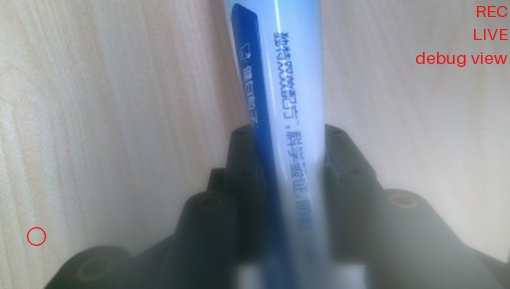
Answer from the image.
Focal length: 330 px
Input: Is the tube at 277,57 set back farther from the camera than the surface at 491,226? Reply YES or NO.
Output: NO
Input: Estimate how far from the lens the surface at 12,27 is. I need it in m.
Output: 0.126
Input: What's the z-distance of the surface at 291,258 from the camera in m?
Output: 0.082
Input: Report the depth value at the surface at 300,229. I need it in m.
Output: 0.081
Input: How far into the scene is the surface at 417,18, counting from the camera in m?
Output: 0.134
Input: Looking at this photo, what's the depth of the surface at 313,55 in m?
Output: 0.079
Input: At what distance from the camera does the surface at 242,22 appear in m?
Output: 0.080
